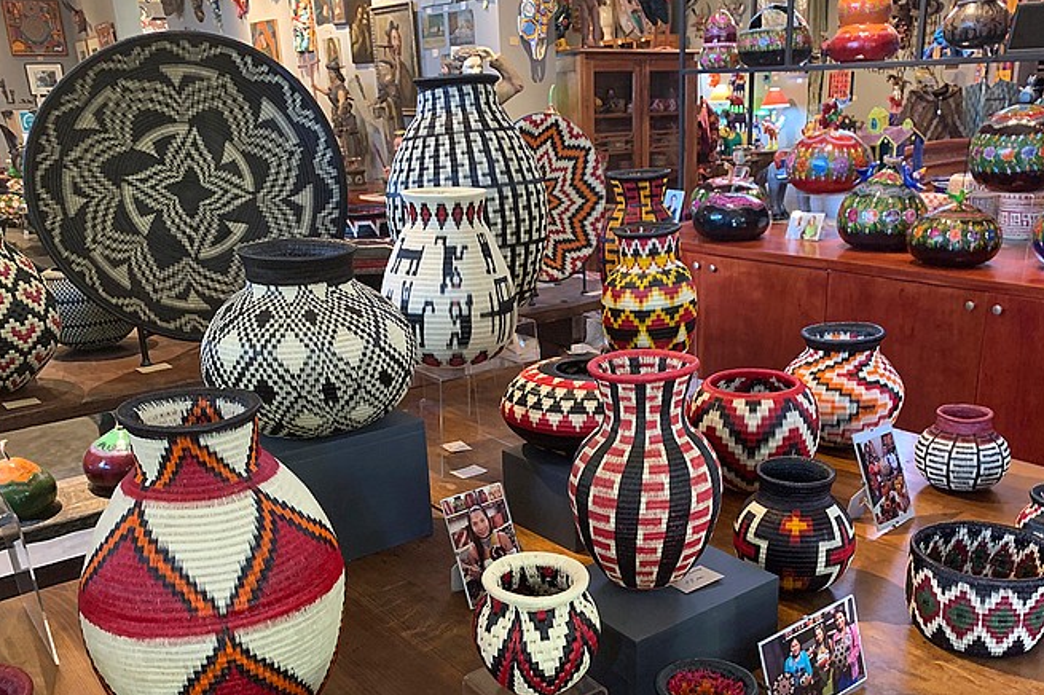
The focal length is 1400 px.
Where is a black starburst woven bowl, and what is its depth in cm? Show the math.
Position in the image: (177, 174)
Opposite edges: (37, 231), (324, 117)
Apparent span = √((324 - 37)² + (231 - 117)²) = 309 px
True span ≈ 50.7 cm
Distance = focal length · true span / apparent span = 1400 · 50.7 / 309 = 229.7 cm
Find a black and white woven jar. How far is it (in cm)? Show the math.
Position in the image: (475, 160)
Opposite edges: (418, 80), (539, 271)
Apparent span = √((539 - 418)² + (271 - 80)²) = 226 px
True span ≈ 36.6 cm
Distance = focal length · true span / apparent span = 1400 · 36.6 / 226 = 226.7 cm
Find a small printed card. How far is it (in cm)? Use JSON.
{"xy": [812, 662], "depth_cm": 153.5}
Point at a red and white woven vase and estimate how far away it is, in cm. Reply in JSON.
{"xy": [211, 577], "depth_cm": 135.0}
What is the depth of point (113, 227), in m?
2.265
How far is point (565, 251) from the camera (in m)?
2.905
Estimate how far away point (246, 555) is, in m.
1.365
